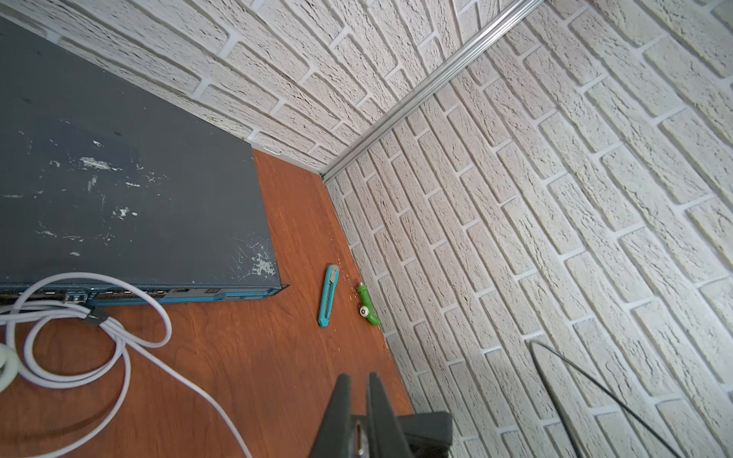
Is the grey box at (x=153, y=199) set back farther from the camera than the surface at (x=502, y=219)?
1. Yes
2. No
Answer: 2.
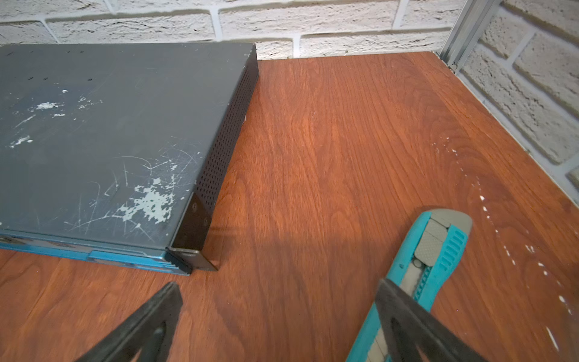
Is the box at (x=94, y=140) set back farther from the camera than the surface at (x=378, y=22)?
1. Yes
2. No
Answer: 2.
